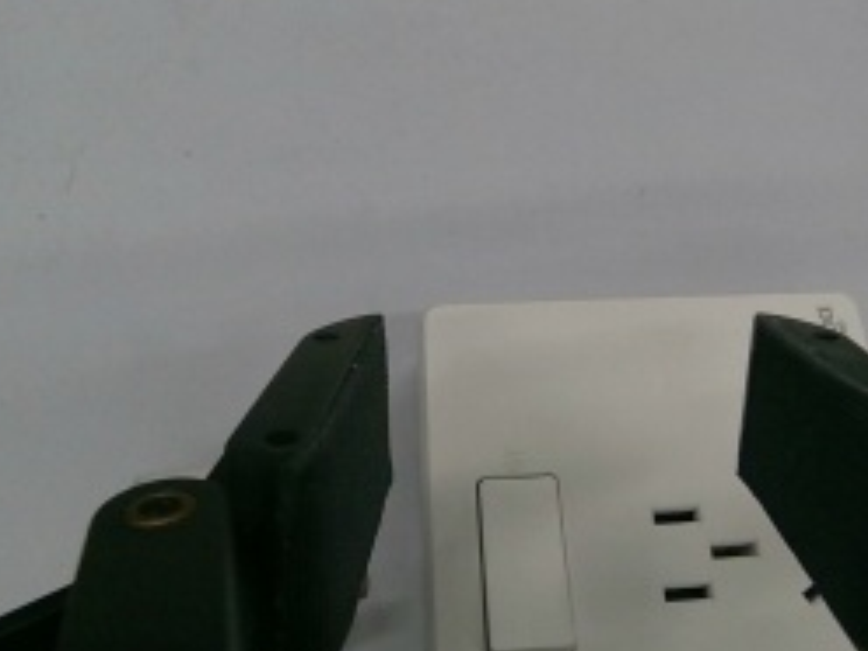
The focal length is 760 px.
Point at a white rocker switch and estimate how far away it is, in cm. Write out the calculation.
Location: (526, 568)
Edge pixels: (484, 571), (564, 565)
Apparent size = sqrt((564 - 484)**2 + (571 - 565)**2) = 80 px
Actual size ~ 1.3 cm
Depth = focal length * actual size / apparent size = 760 * 1.3 / 80 = 12.3 cm
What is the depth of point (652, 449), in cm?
13.3
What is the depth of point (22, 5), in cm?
19.2
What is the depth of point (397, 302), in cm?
16.8
